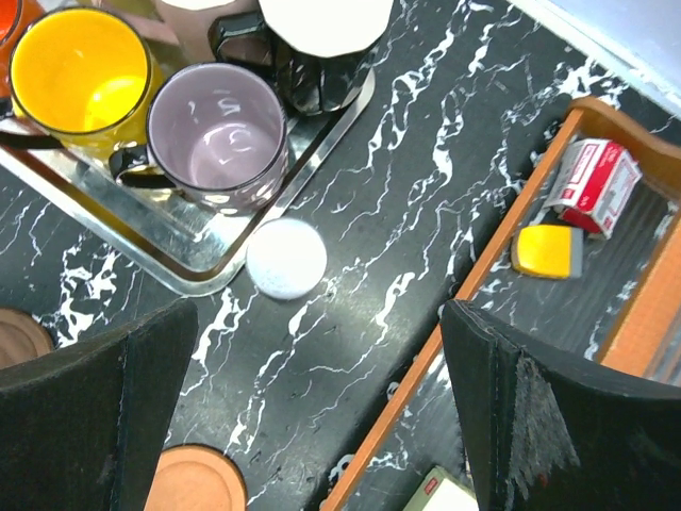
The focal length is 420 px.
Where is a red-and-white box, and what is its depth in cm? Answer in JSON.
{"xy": [599, 175], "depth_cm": 34.4}
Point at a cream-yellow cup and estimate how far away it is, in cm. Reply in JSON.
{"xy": [86, 77], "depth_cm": 31.7}
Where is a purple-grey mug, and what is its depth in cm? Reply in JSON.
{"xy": [216, 146], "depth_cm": 34.7}
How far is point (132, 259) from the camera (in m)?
0.332
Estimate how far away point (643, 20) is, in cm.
37.6
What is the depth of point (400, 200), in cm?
36.6
